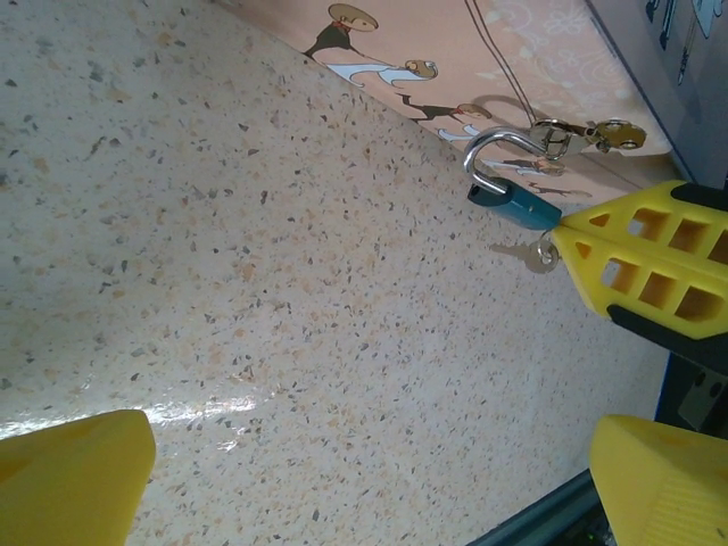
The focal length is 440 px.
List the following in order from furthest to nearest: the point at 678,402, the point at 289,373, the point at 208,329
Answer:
the point at 678,402, the point at 289,373, the point at 208,329

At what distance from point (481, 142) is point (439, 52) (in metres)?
0.036

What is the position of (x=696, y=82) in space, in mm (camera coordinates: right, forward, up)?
(115, 151, 65)

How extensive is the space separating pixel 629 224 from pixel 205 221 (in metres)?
0.140

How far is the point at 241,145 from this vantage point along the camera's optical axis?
0.134m

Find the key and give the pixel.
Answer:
(534, 254)

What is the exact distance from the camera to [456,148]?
0.205 meters

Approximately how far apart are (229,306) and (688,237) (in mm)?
148

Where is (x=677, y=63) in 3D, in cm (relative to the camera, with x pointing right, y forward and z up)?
(9.5, 13.3, 6.4)

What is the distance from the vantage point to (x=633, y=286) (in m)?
0.146

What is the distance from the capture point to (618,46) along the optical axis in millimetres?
102

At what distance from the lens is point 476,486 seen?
27.7 cm

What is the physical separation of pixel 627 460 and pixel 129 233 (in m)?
0.125

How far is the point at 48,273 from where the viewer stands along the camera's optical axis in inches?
4.18

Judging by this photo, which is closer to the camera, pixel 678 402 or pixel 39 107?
pixel 39 107

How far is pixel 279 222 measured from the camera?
147 millimetres

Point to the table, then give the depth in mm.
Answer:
(229, 251), 137 mm

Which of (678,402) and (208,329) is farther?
(678,402)

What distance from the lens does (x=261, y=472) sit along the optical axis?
0.160m
